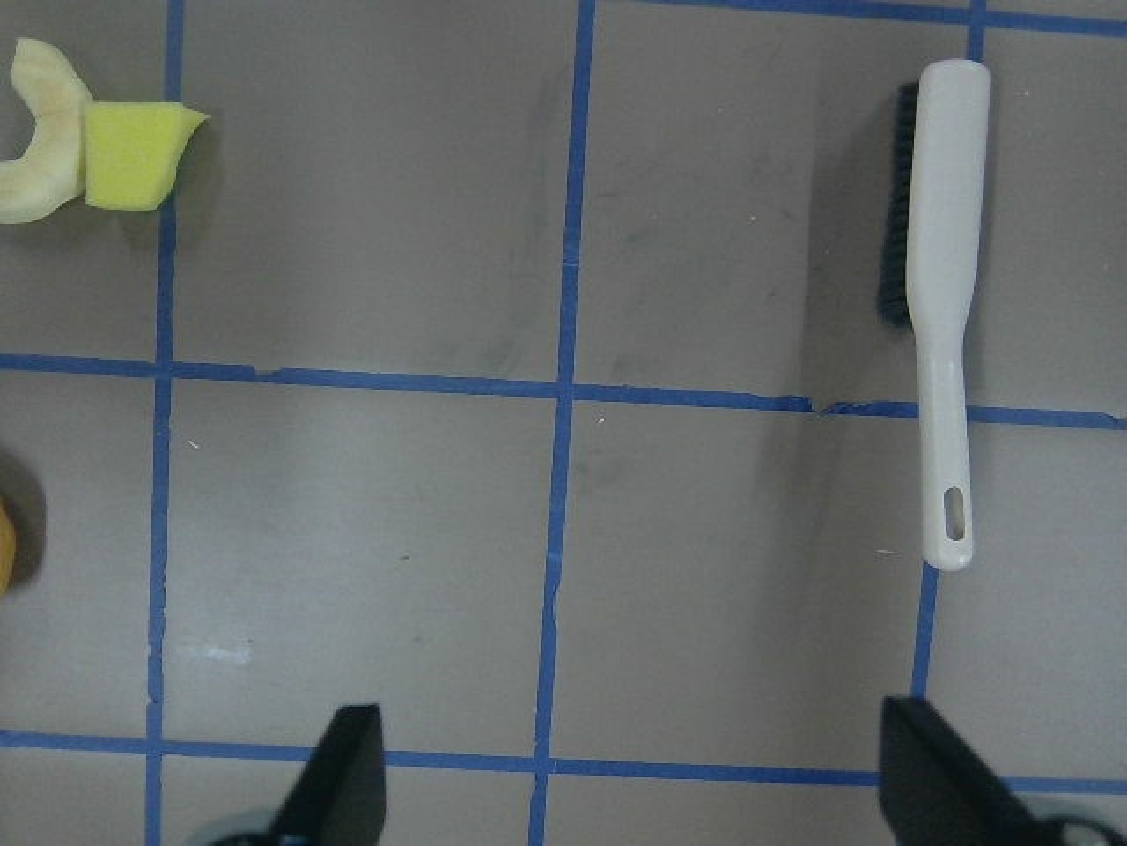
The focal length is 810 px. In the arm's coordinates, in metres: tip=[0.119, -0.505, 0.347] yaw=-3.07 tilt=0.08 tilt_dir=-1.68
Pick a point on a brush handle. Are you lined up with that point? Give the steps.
Brush handle: at (948, 148)
Spot straight below the gripper: (581, 508)
Error right in the image ≈ 0.204 m
Error up in the image ≈ 0.202 m
Image right, in the arm's axes = (cos(yaw), sin(yaw)) = (cos(-3.07), sin(-3.07)) = (-0.997, -0.072)
Image up, in the arm's axes = (-sin(yaw), cos(yaw)) = (0.072, -0.997)
Move = error right × image right + error up × image up = 0.204 × (-0.997, -0.072) + 0.202 × (0.072, -0.997) = (-0.189, -0.216) m
Goal = tip + move = (0.119, -0.505) + (-0.189, -0.216) = (-0.070, -0.721) m
Length of the move = √((-0.189)² + (-0.216)²) = 0.287 m
Lined up (within 0.02 m)? 0.287 ≥ 0.02, so no
